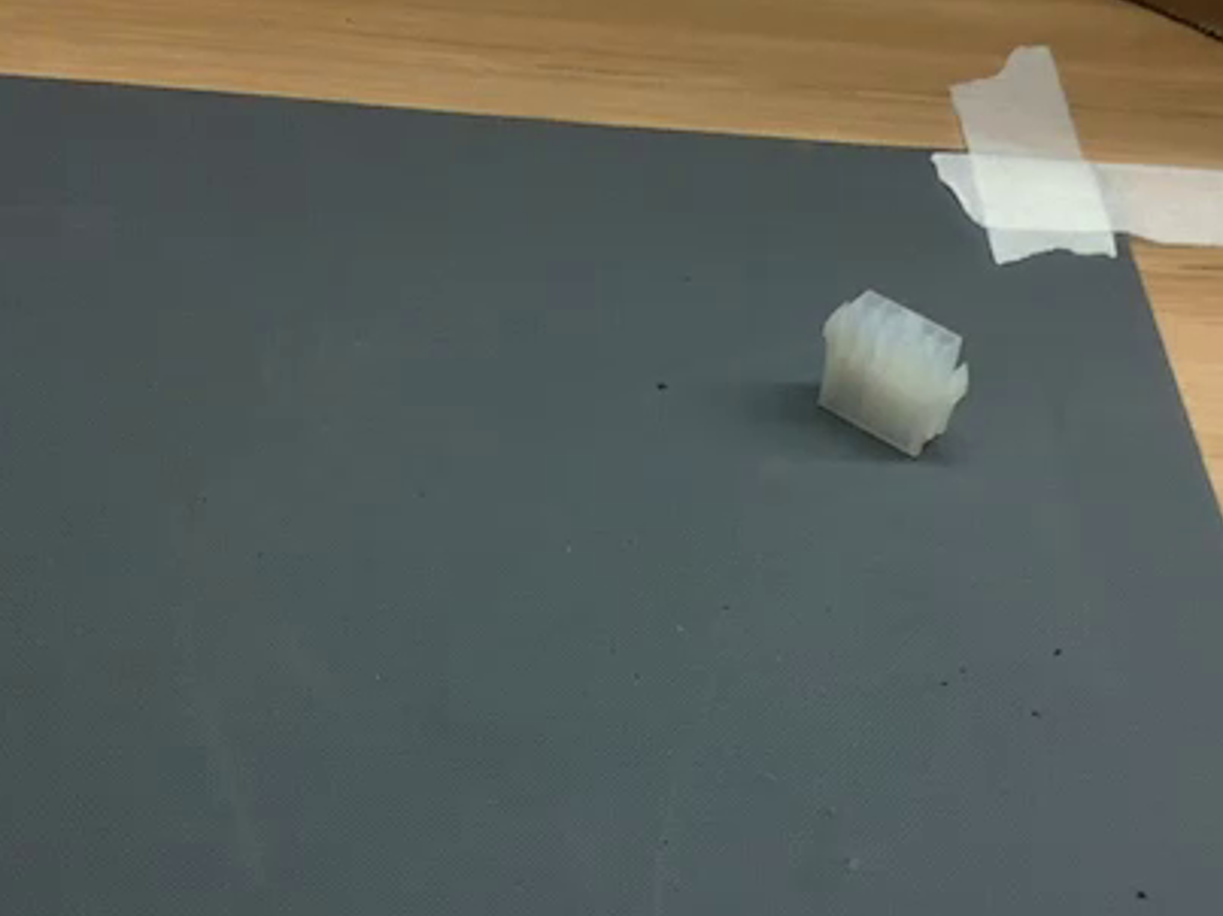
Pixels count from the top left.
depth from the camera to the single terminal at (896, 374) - 36.4 cm
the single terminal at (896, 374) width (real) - 3.1 cm
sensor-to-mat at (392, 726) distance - 31.1 cm
